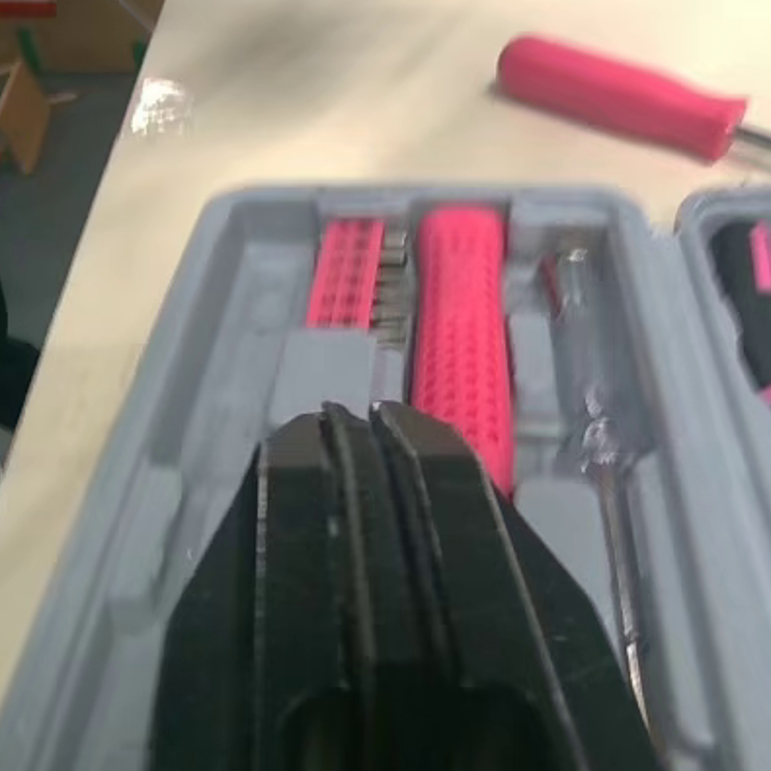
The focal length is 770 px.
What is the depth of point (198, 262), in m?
0.200
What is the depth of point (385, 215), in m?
0.216
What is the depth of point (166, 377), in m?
0.172
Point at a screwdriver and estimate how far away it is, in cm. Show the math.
Location: (621, 98)
Endpoints: (696, 156), (715, 95)
Span in pixels = sqrt((715 - 696)^2 + (156 - 95)^2) = 64 px
Physical span: about 2.1 cm
Distance = focal length * physical span / span in pixels = 770 * 2.1 / 64 = 25.3 cm
